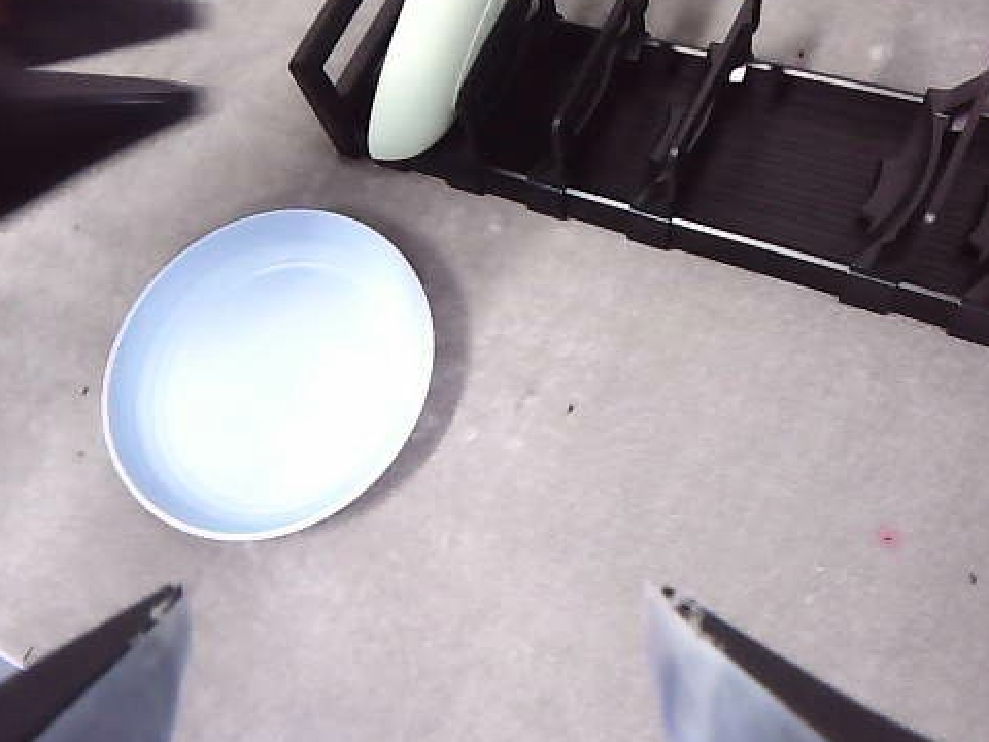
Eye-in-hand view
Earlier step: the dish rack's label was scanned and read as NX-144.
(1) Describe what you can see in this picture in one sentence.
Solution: A pale blue plate lies on a grey surface in front of the open gripper, near a black dish rack holding a pale green dish.
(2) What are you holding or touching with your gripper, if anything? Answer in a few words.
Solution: Nothing; the gripper is empty.
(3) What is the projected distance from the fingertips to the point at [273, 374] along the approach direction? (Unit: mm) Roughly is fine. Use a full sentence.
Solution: In the gripper's forward direction, the gap from the tips to the point at [273, 374] measures 398 millimetres.
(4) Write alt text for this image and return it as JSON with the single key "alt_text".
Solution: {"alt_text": "Wrist-camera view of a light blue plate on a grey surface beside a black rack with a pale green dish in it"}
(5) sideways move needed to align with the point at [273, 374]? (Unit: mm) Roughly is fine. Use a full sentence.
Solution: The side-to-side move that centers the gripper on the point at [273, 374] is 93 millimetres to the left.
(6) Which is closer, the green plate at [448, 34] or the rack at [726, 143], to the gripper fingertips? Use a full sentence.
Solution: Between the green plate at [448, 34] and the rack at [726, 143], the closer to the fingers is the green plate.
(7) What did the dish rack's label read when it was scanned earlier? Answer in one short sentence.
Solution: The label read NX-144.
